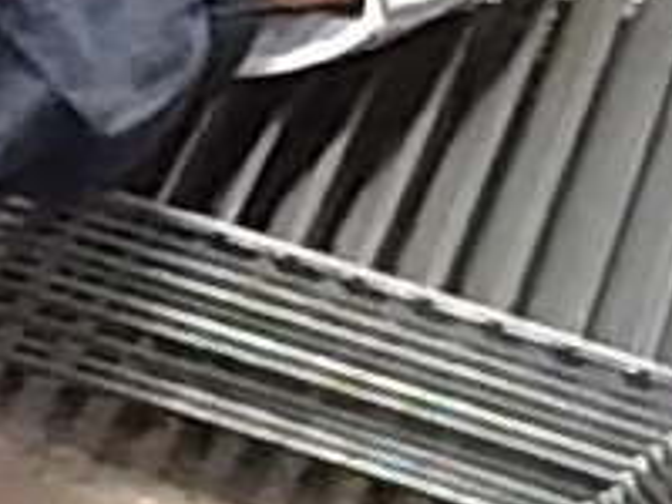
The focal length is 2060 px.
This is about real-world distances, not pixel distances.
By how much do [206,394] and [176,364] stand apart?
0.01m

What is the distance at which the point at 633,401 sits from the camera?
56.6 cm

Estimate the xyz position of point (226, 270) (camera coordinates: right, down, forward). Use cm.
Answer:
(-3.1, 0.5, 58.4)

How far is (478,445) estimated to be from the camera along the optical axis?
58.9 centimetres

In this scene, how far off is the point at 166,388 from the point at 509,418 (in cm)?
10.5

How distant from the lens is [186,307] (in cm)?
59.7

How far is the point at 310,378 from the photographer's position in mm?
597

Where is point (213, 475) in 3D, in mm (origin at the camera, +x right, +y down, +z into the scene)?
(-39, 70, 648)

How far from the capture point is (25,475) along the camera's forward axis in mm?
642

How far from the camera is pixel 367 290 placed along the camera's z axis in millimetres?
574

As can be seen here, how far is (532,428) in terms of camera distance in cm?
58.2

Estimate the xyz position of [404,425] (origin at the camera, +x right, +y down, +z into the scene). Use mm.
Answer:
(20, 50, 594)

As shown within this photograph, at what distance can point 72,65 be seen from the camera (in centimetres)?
51.7

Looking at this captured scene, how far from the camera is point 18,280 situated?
0.61m
